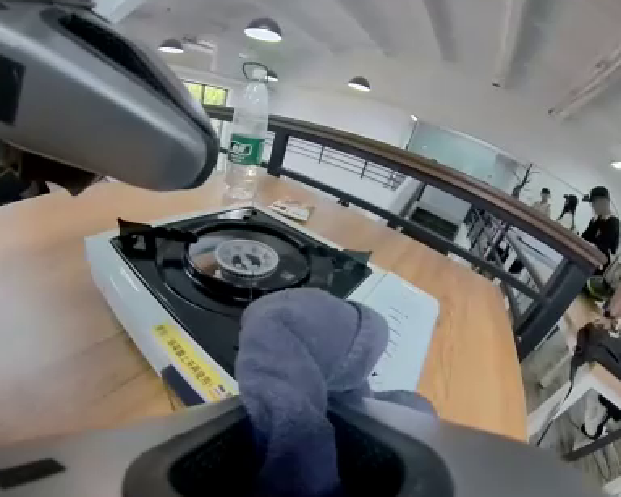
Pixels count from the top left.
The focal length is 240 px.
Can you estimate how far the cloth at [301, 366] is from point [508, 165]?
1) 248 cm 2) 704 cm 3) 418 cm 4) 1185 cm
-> 2
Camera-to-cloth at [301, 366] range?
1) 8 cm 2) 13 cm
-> 1
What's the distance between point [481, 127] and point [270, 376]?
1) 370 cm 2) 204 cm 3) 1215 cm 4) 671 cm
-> 4
